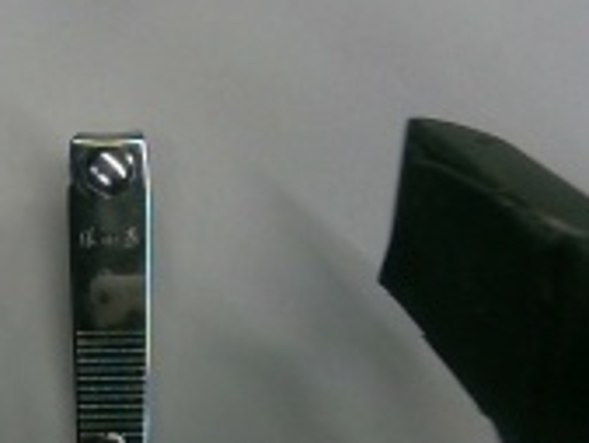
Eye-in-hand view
how far pixel <67, 266> from pixel <552, 256>
I need it in centimeters.
Answer: The distance separating pixel <67, 266> and pixel <552, 256> is roughly 6.9cm.
From where this photo was taken, how far away is pixel <12, 190>? I need it in centimeters.
Answer: Looking through the camera, pixel <12, 190> is about 11.7cm away.
What's the range from the camera to pixel <552, 256>? I need it in centimeters.
Answer: From the viewpoint of this photo, pixel <552, 256> is 7.6cm away.
What's the depth to pixel <259, 71>? I need it in centimeters.
Answer: From the viewpoint of this photo, pixel <259, 71> is 13.3cm away.
Pixel <493, 200> is how far from the camera? I need it in centimeters.
Answer: The distance between the lens and pixel <493, 200> is 8.3cm.
Pixel <291, 165> — depth? I need it in centimeters.
Answer: The distance from the camera to pixel <291, 165> is 12.7cm.
